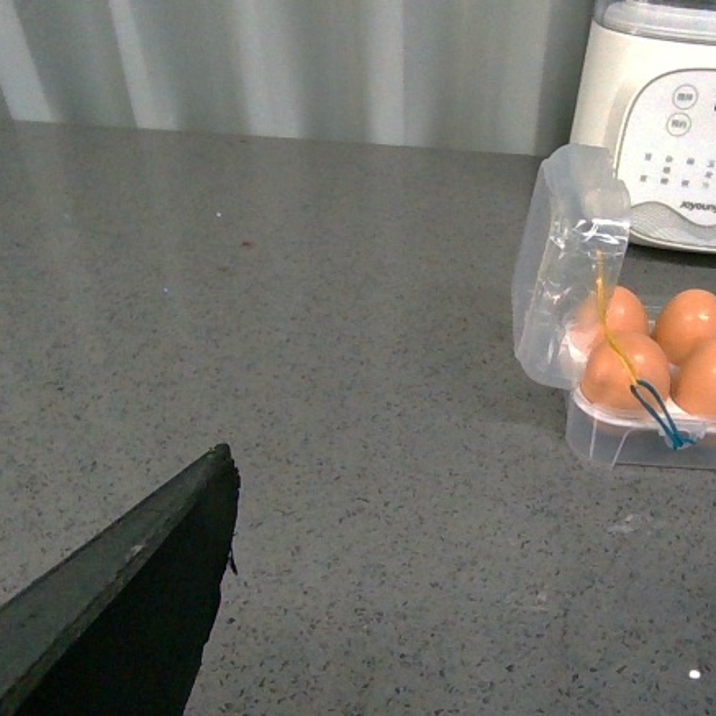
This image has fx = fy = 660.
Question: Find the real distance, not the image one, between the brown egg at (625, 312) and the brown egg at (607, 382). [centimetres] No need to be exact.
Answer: 5

